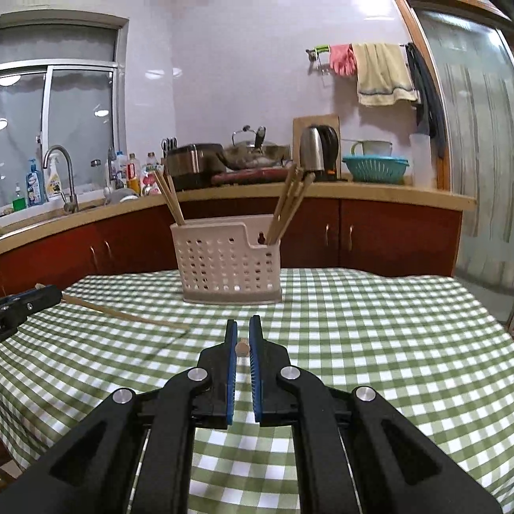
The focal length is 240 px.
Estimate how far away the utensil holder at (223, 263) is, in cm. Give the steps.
Physical span ~ 18.0 cm
Edge pixels: (178, 263), (279, 258)
Apparent span = sqrt((279 - 178)**2 + (263 - 258)**2) = 101 px
Distance from the camera = focal length * physical span / apparent span = 240 * 18.0 / 101 = 42.8 cm
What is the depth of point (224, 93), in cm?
128.2
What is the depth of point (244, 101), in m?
1.234
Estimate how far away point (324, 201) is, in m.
0.666
